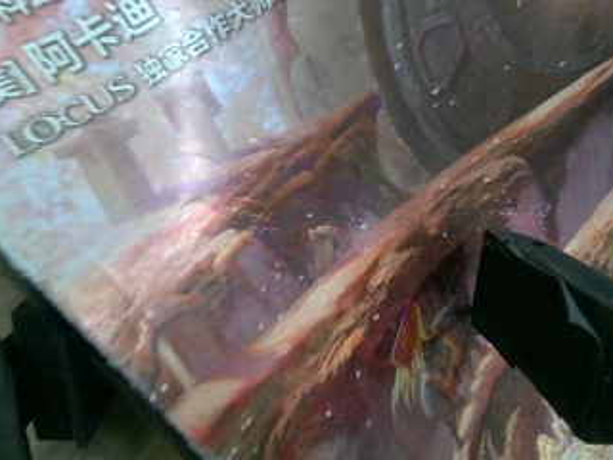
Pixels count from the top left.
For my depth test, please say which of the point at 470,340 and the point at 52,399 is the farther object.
the point at 470,340
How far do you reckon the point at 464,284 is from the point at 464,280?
about 0.1 centimetres
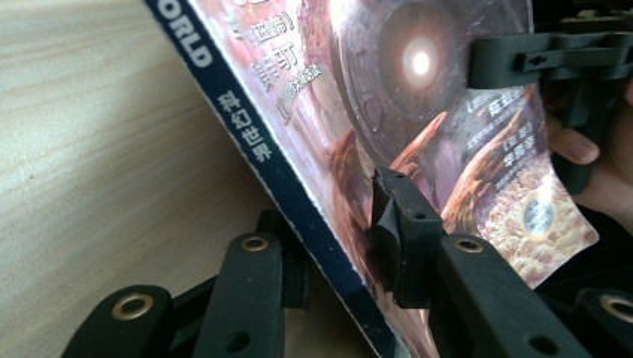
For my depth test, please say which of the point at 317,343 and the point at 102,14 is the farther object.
the point at 102,14
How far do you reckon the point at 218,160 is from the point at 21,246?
about 7.6 centimetres
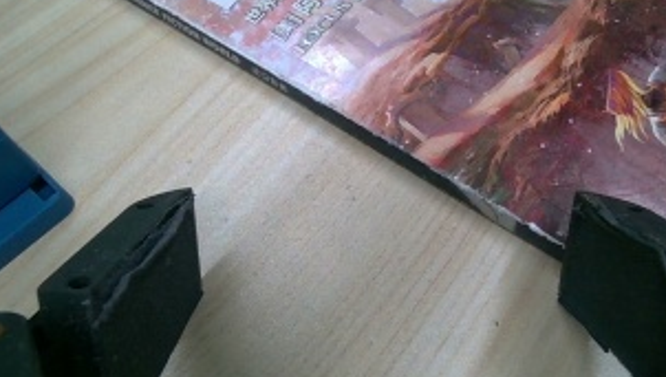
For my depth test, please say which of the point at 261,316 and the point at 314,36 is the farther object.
the point at 314,36
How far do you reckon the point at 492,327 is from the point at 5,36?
about 15.5 centimetres
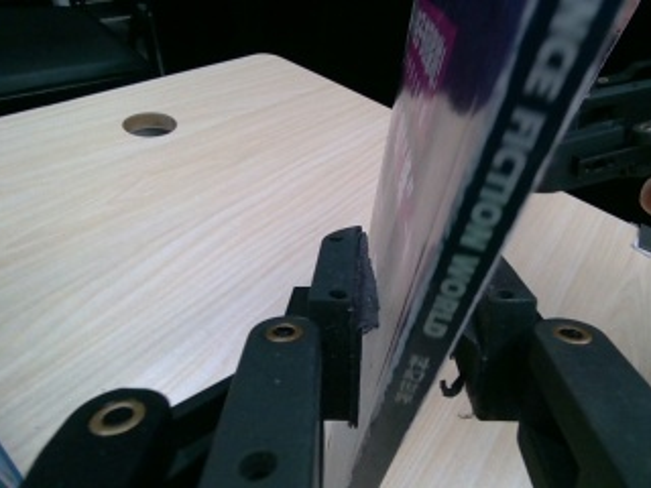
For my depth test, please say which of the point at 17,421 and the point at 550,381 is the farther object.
the point at 17,421
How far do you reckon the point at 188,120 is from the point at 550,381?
about 46.9 centimetres
